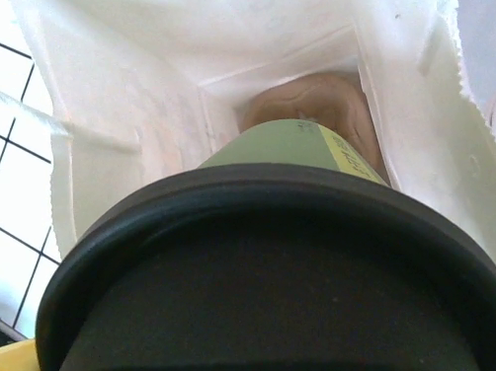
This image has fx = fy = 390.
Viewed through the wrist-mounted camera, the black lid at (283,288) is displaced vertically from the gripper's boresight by 1.6 inches up.
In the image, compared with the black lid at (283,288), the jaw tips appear lower.
